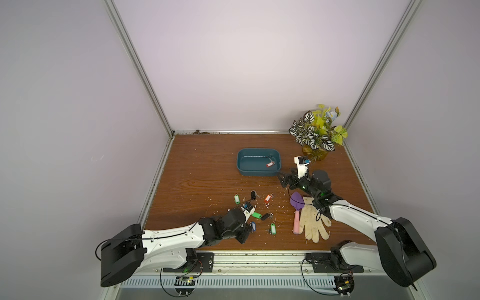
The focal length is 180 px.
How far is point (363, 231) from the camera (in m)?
0.513
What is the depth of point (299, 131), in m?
0.944
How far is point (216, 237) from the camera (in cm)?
59.5
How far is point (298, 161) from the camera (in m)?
0.760
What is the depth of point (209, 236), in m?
0.581
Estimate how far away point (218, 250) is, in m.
0.790
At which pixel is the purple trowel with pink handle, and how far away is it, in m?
(297, 200), 0.908 m
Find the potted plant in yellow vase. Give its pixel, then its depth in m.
(315, 131), 0.910 m
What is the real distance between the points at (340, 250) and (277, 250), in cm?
26.0
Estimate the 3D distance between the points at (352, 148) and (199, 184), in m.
1.001
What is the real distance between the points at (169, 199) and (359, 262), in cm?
84.7
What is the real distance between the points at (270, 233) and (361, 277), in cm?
38.5
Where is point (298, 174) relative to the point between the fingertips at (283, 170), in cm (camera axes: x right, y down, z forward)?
4.5, 0.8, -9.3
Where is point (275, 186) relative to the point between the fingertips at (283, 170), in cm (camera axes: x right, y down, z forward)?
-1.6, 10.3, 13.4
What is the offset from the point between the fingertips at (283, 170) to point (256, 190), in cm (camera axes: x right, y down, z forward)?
-12.3, 12.3, 11.3
